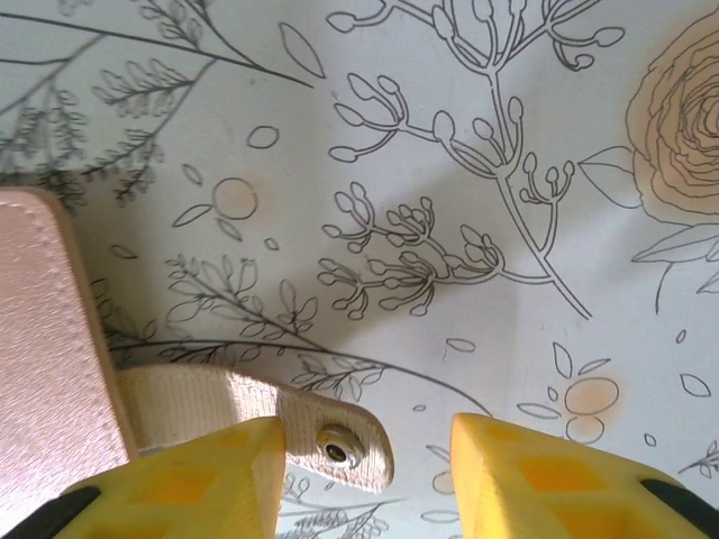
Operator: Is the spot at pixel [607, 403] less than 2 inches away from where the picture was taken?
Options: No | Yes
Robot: No
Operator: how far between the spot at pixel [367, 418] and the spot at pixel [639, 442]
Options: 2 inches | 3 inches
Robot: 3 inches
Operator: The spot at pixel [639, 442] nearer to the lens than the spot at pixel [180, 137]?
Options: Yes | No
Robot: No
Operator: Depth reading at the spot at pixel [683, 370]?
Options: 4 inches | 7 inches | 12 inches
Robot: 4 inches
